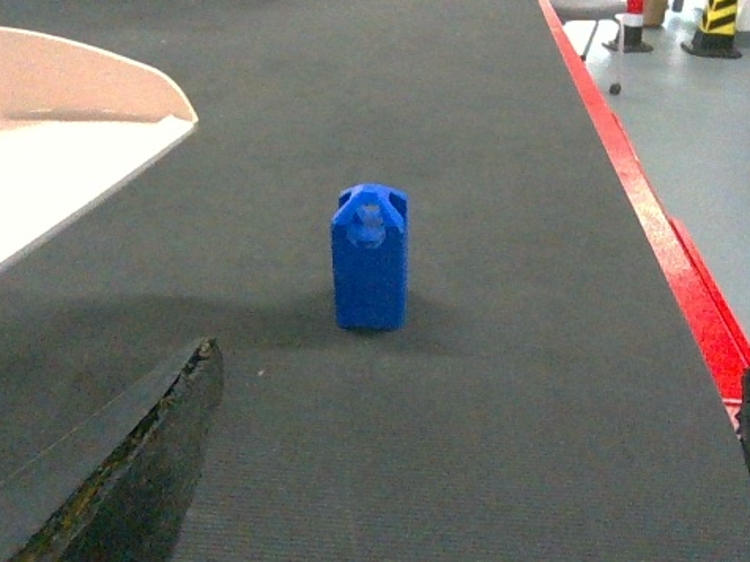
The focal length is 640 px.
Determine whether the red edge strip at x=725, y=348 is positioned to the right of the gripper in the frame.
Yep
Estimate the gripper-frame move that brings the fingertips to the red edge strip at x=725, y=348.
190 mm right; 216 mm down; 248 mm forward
